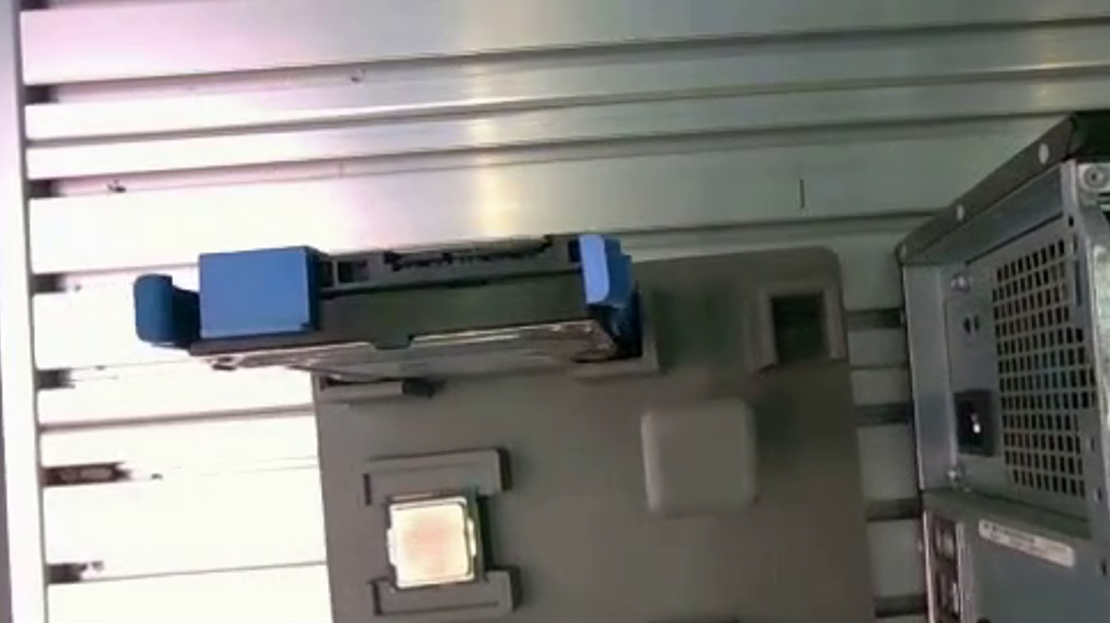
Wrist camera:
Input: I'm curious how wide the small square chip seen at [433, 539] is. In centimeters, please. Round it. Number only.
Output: 4
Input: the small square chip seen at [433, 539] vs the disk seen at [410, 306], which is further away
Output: small square chip
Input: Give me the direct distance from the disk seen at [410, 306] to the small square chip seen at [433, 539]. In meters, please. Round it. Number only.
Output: 0.16
